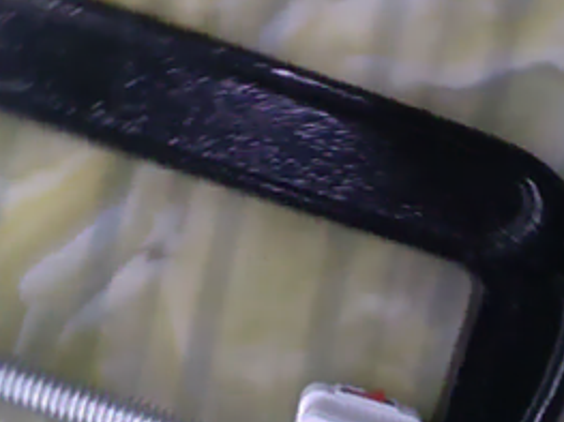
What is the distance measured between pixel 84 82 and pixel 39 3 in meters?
0.029

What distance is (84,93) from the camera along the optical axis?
32.2 cm

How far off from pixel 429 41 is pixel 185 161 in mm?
92

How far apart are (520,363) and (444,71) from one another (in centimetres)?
10.2

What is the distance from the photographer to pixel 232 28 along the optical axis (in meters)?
0.333

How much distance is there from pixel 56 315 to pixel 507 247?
0.154 m

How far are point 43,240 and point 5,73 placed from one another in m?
0.057

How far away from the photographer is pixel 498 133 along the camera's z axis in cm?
32.8

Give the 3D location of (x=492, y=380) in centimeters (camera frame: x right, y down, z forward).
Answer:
(6.9, 5.6, 31.3)

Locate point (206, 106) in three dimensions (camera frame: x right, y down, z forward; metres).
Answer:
(-0.024, -0.034, 0.319)

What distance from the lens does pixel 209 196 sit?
334 mm

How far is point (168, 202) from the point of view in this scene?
0.335 metres

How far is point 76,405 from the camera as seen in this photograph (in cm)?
31.3

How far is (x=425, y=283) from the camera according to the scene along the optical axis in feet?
1.086

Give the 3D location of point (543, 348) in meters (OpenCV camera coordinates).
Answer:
(0.086, 0.045, 0.313)

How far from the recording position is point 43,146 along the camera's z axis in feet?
1.104

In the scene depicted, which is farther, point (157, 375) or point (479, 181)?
point (157, 375)

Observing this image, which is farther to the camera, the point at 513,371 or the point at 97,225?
the point at 97,225

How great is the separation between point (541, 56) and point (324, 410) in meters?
0.140

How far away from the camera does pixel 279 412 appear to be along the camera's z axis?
0.333 m
